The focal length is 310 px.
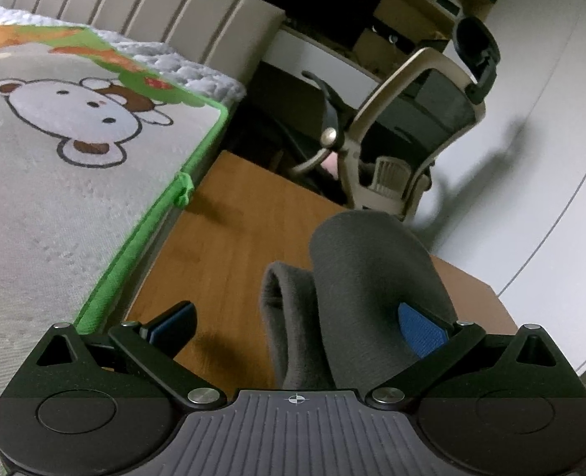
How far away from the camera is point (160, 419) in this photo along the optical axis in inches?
2.04

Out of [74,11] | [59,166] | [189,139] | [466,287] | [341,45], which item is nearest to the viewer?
[59,166]

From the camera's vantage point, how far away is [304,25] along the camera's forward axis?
131.4cm

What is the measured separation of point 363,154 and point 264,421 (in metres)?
0.924

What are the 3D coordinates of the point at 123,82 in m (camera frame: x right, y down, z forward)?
(-0.267, -0.242, 0.394)

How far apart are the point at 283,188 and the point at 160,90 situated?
11.34 inches

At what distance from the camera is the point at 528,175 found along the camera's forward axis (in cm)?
83.4

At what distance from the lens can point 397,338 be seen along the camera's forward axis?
0.119 m

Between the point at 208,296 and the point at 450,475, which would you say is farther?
the point at 208,296

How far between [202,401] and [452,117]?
3.460 ft

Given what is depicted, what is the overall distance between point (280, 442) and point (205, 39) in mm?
1235

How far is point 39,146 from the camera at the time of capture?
0.575 ft

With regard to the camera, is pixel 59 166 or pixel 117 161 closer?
pixel 59 166

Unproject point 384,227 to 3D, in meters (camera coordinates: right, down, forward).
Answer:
(0.051, -0.005, 0.170)

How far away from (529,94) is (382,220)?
126.2cm

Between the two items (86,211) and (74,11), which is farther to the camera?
(74,11)

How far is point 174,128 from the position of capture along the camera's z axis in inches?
13.57

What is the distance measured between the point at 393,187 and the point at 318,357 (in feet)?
2.988

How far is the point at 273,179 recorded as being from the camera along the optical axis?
0.378 m

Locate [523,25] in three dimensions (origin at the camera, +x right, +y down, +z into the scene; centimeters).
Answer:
(111.4, -101.7, 92.7)

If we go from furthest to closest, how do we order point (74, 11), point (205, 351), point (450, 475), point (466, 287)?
point (74, 11)
point (466, 287)
point (205, 351)
point (450, 475)

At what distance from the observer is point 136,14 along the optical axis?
0.859 meters

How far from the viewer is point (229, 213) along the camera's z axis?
267 mm
